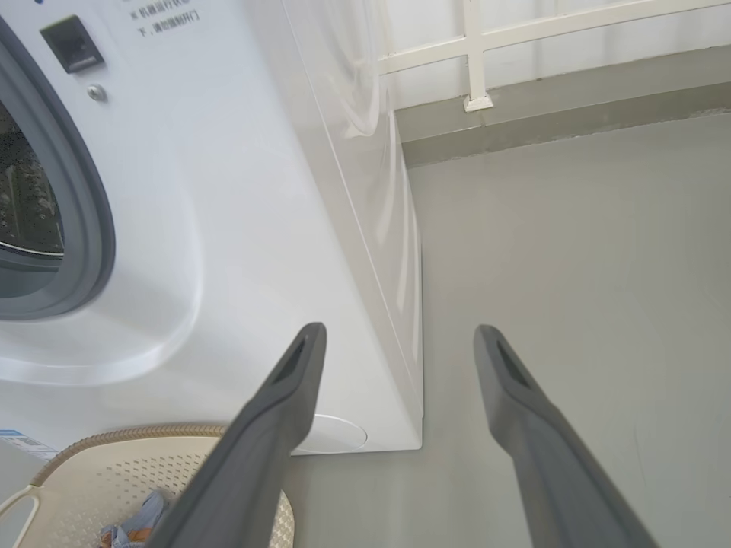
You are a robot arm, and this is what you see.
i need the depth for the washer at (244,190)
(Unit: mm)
197
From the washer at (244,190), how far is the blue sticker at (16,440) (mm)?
572
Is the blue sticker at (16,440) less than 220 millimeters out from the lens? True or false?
false
